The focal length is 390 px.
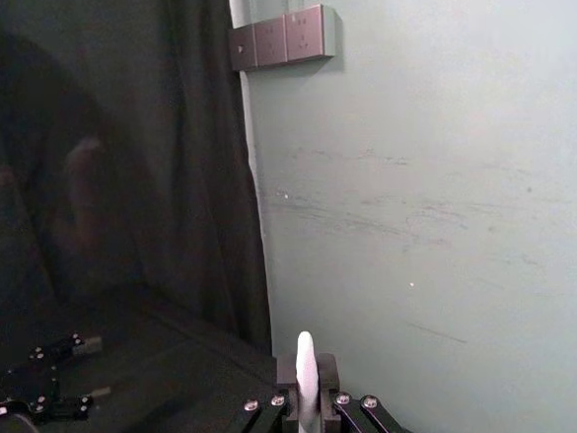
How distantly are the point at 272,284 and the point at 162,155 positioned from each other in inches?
17.33

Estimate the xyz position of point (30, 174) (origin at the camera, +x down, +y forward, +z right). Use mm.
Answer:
(-85, 759, -516)

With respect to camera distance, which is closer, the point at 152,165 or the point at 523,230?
the point at 523,230

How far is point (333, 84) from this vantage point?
769mm

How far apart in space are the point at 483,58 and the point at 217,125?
0.57 meters

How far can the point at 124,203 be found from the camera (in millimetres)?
885

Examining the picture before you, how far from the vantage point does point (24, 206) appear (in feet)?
2.51

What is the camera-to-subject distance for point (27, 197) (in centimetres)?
76.5

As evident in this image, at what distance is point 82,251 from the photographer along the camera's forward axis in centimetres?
86.1

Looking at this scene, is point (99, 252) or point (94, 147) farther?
point (99, 252)

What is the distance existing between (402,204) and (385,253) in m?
0.11

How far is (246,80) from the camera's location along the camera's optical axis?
3.010ft

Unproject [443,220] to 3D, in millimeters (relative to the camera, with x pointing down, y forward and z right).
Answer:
(7, 695, 275)

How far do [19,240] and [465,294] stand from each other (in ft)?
2.87

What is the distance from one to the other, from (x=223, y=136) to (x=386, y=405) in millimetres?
735

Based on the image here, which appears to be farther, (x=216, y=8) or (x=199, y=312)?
(x=199, y=312)

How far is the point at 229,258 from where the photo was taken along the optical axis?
100.7 cm

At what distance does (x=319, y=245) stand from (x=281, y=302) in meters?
0.24

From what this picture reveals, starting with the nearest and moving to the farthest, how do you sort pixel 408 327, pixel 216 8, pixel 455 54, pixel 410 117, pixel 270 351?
pixel 455 54 < pixel 410 117 < pixel 408 327 < pixel 216 8 < pixel 270 351

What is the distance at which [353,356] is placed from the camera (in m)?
0.92

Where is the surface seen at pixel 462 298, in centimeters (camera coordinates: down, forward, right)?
(14.9, 70.8, 31.5)

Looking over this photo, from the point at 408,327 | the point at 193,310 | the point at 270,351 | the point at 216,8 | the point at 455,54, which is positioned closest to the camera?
the point at 455,54

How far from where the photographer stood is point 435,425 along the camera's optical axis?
2.682 feet
